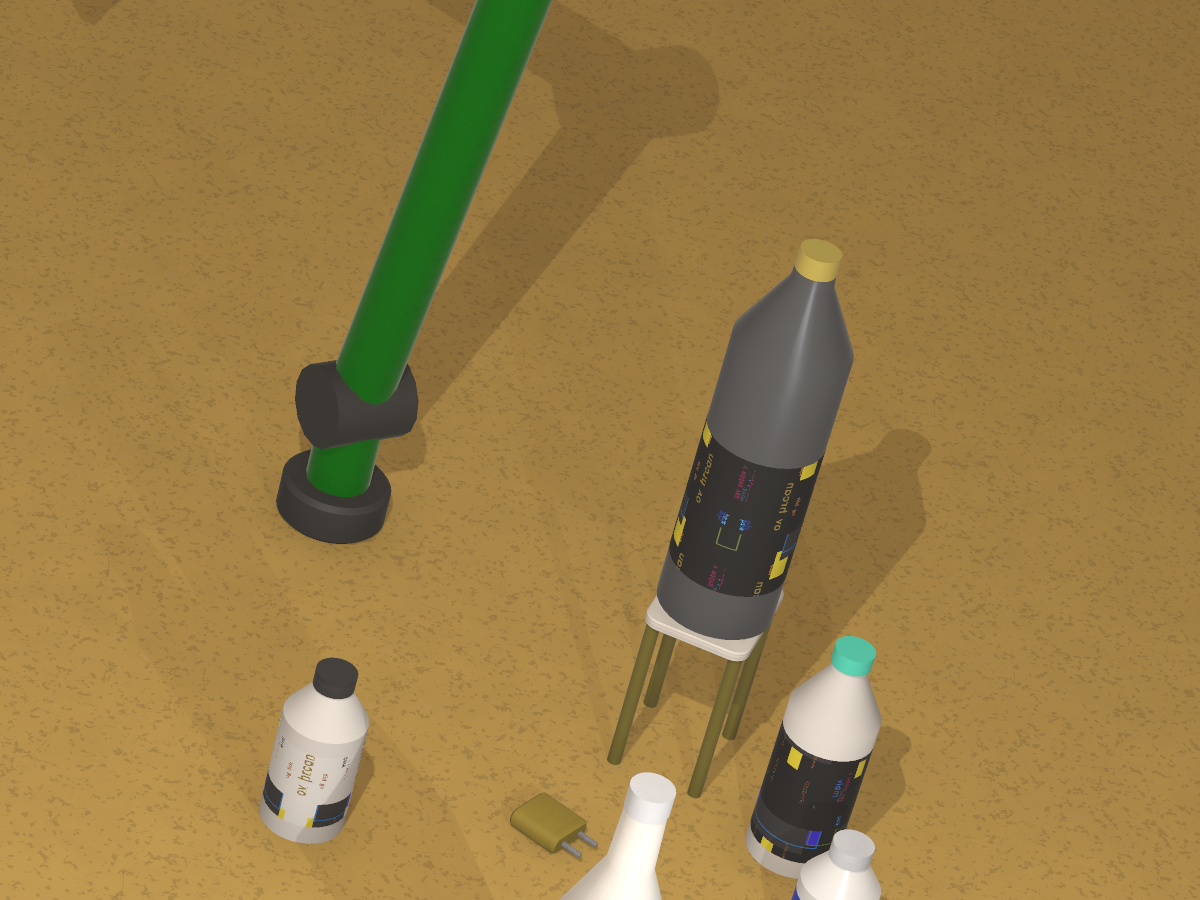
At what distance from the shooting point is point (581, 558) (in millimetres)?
3571

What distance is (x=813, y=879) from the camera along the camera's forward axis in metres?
3.16

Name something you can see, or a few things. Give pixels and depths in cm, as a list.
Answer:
- bottle [316, 756]: 316.6 cm

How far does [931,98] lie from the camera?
4.32 m

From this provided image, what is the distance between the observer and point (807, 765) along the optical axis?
10.659 ft

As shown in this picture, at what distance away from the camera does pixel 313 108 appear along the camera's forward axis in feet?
13.26

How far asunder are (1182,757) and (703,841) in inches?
17.37

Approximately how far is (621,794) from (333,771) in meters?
0.26

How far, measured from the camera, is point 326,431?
3.46m

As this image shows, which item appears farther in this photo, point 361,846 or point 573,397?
point 573,397

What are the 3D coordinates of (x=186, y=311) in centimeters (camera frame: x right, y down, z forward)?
(-34.0, -11.4, 373.0)

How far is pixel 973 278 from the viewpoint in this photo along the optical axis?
13.324ft

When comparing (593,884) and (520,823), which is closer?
(593,884)

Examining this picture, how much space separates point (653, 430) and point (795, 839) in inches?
21.89

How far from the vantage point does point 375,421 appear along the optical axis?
346.0cm

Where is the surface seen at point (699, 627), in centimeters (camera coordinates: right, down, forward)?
(7.2, 12.8, 328.0)

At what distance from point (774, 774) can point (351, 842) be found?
31.1 centimetres

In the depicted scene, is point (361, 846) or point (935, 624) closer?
point (361, 846)
